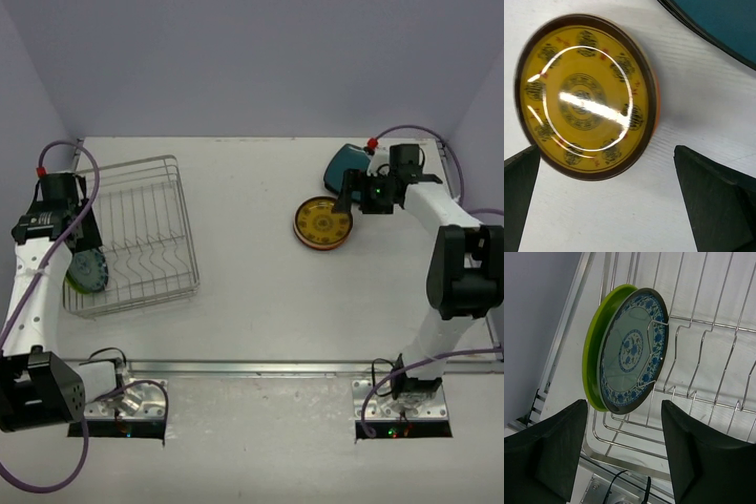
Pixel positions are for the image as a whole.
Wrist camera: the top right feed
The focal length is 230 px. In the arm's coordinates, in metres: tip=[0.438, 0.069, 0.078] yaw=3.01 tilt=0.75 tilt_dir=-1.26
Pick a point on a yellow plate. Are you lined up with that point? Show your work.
Yellow plate: pixel (586, 98)
Spot straight below the gripper: (628, 133)
Error right in the picture ≈ -0.042 m
Error up in the picture ≈ 0.029 m
Picture right, in the arm's axes = (cos(yaw), sin(yaw)) = (cos(3.01), sin(3.01)) = (-0.991, 0.131)
Picture up, in the arm's axes = (-sin(yaw), cos(yaw)) = (-0.131, -0.991)
Move = error right · picture right + error up · picture up = -0.042 · (-0.991, 0.131) + 0.029 · (-0.131, -0.991) = (0.038, -0.034) m
New position = tip + move = (0.438, 0.069) + (0.038, -0.034) = (0.476, 0.035) m
Length of the move = √(0.038² + (-0.034)²) = 0.051 m
Lined up (within 0.02 m)? 0.051 ≥ 0.02, so no
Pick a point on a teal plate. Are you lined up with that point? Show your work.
Teal plate: pixel (731, 18)
Spot straight below the gripper: (628, 133)
Error right in the picture ≈ 0.075 m
Error up in the picture ≈ 0.090 m
Picture right, in the arm's axes = (cos(yaw), sin(yaw)) = (cos(3.01), sin(3.01)) = (-0.991, 0.131)
Picture up, in the arm's axes = (-sin(yaw), cos(yaw)) = (-0.131, -0.991)
Move = error right · picture right + error up · picture up = 0.075 · (-0.991, 0.131) + 0.090 · (-0.131, -0.991) = (-0.086, -0.079) m
New position = tip + move = (0.438, 0.069) + (-0.086, -0.079) = (0.352, -0.010) m
Length of the move = √((-0.086)² + (-0.079)²) = 0.117 m
Lined up (within 0.02 m)? 0.117 ≥ 0.02, so no
